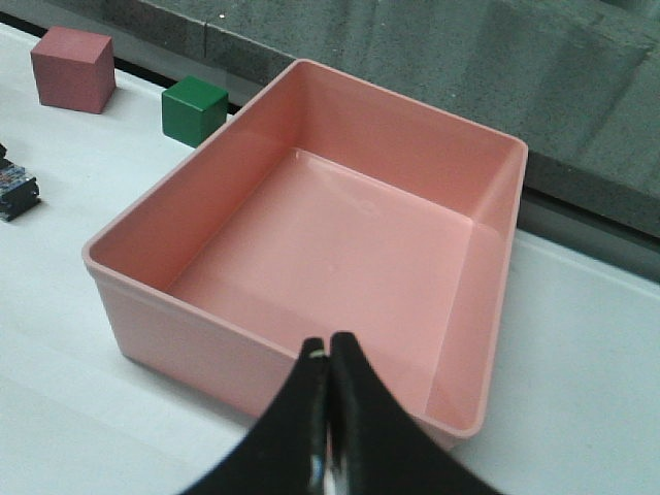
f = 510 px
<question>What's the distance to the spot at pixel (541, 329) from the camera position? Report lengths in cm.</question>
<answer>46.1 cm</answer>
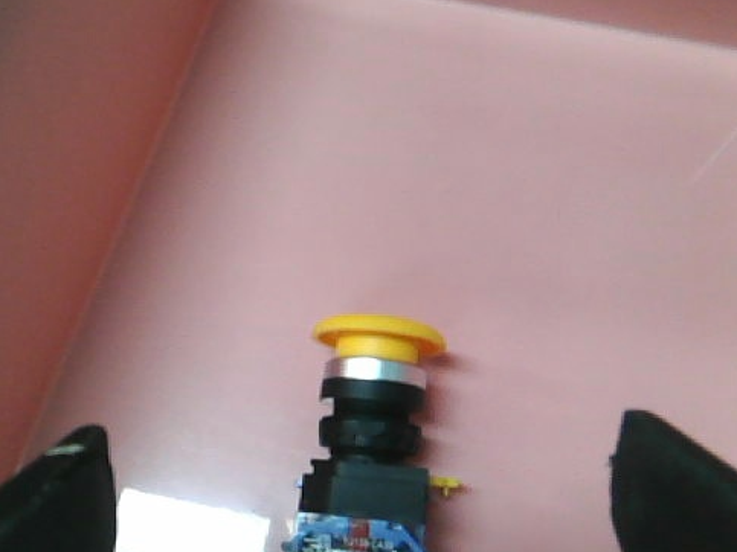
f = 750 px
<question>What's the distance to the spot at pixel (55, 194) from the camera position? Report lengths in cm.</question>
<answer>21.0 cm</answer>
